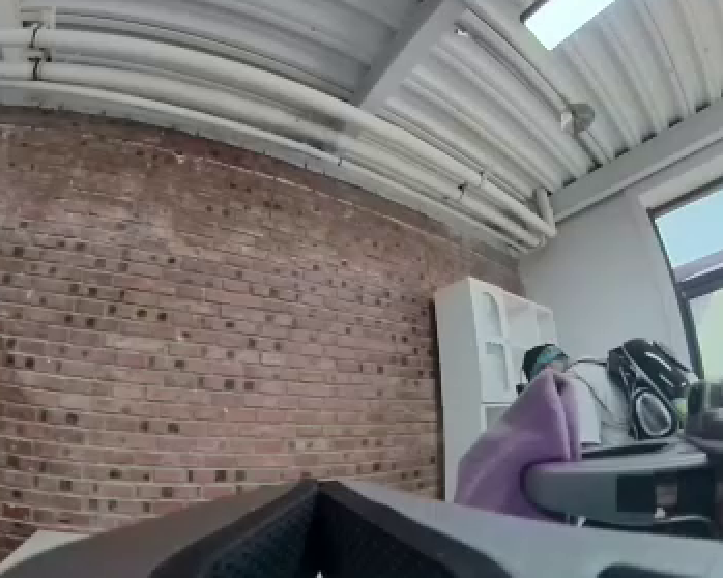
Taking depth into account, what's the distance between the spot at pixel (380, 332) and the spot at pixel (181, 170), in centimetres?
roughly 128.0 cm
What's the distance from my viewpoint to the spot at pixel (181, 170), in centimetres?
It's 130.2 cm away.
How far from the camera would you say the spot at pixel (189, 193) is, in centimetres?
It's roughly 128.7 cm from the lens.
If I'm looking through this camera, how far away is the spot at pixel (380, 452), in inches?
Somewhere near 54.2 in.
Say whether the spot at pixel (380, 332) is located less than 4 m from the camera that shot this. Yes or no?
Yes.
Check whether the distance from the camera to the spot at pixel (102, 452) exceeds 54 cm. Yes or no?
Yes.
